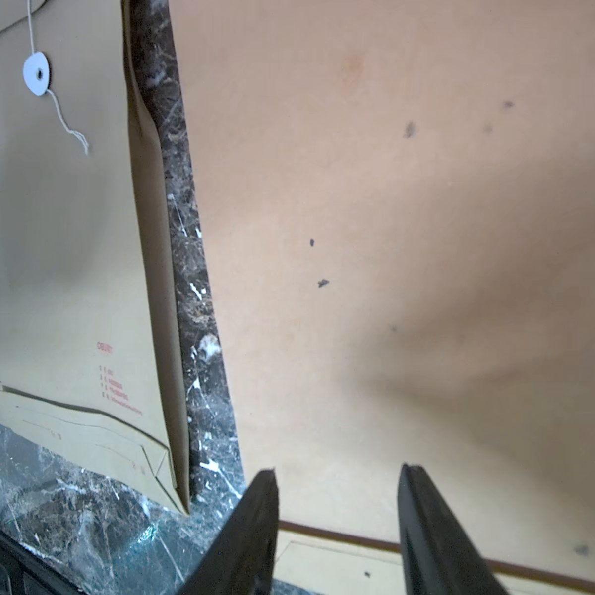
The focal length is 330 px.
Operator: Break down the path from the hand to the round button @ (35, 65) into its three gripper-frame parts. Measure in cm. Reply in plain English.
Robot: Move 20.2 cm to the left, 11.7 cm up and 19.4 cm forward.
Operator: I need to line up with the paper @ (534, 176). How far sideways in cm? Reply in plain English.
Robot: Close to 5.5 cm to the right.
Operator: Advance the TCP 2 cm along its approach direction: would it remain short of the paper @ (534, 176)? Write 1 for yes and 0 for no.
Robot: 1
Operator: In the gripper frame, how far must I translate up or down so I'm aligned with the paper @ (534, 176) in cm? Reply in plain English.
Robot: Estimate: 7.4 cm up.
